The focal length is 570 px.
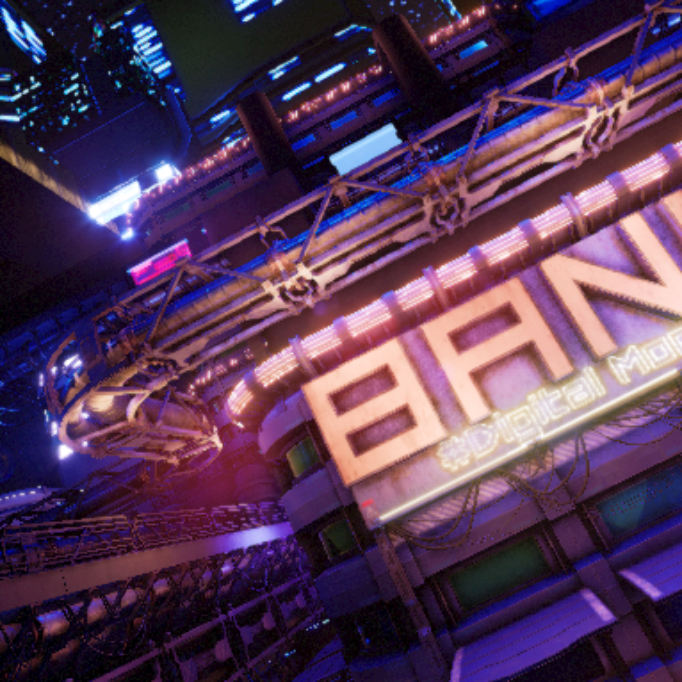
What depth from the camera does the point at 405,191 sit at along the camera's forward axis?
51.4 ft

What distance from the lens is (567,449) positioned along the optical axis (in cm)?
1671

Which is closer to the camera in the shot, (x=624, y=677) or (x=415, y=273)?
(x=624, y=677)

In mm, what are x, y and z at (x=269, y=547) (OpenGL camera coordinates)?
(-3352, -9907, -27691)

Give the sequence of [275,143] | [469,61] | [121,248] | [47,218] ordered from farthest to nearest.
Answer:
[47,218]
[121,248]
[469,61]
[275,143]

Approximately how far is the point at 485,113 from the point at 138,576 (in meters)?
16.9

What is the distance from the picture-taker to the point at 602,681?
1582cm

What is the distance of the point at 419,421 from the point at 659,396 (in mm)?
7207

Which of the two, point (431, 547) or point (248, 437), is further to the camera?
point (248, 437)

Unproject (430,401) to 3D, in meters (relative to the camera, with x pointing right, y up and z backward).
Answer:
(2.65, -1.77, -16.64)

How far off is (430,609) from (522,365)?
794cm

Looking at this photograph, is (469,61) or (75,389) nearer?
(75,389)

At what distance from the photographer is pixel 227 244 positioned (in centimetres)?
1692

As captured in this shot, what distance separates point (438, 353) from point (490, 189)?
506cm

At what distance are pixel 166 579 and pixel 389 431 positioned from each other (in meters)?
9.51

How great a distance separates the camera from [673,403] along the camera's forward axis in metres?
16.3

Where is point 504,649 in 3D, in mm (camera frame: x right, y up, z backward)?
(4014, -7497, -13721)

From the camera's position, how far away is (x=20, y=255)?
254 feet

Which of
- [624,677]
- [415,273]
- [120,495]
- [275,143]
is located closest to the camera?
[624,677]

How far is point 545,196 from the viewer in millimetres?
22390

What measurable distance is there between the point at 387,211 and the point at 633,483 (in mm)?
10989

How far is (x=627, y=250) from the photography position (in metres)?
16.9

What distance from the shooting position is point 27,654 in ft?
44.4
